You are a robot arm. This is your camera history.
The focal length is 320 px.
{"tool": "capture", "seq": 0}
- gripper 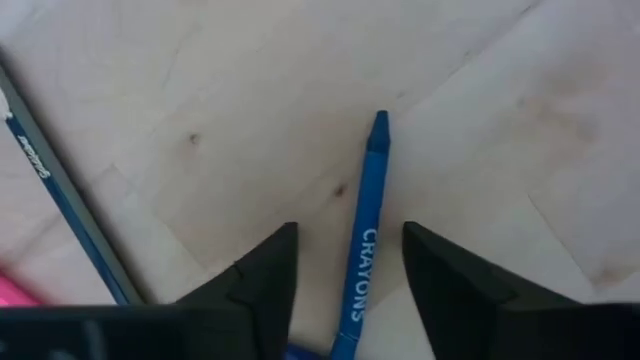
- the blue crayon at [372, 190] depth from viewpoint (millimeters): 96
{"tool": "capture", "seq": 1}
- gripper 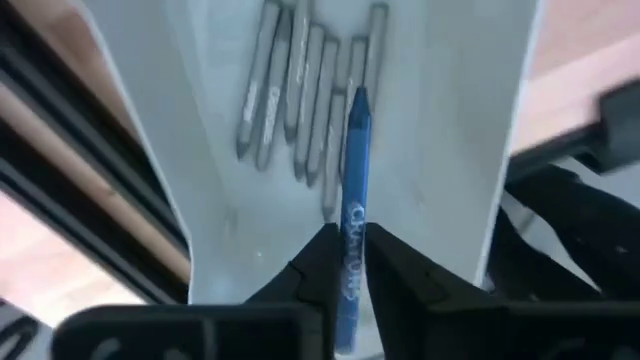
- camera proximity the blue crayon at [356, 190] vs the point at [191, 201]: blue crayon at [356, 190]
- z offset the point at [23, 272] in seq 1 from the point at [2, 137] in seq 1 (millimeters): 68
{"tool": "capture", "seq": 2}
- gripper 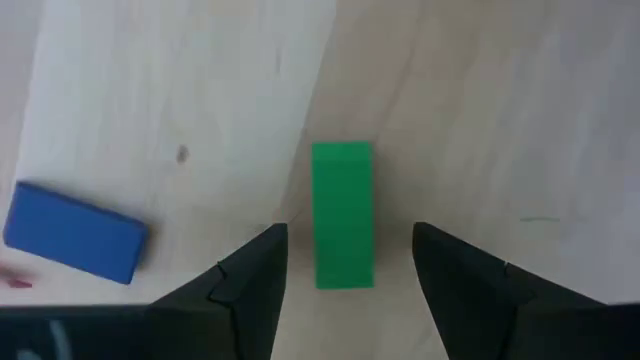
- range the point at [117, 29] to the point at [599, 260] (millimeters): 191
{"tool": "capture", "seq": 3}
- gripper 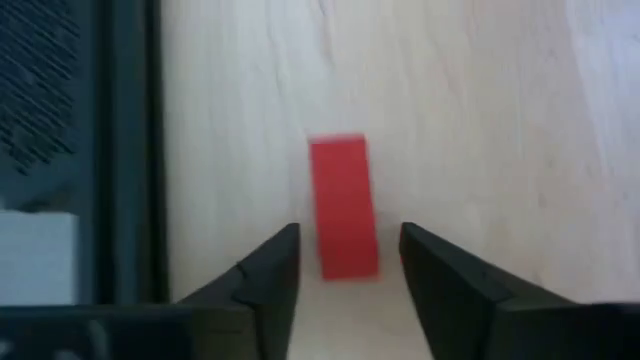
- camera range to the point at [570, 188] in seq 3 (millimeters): 112
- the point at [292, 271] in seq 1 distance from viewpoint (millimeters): 71
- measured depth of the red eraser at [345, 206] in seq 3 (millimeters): 110
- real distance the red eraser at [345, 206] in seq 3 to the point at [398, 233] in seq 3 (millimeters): 20
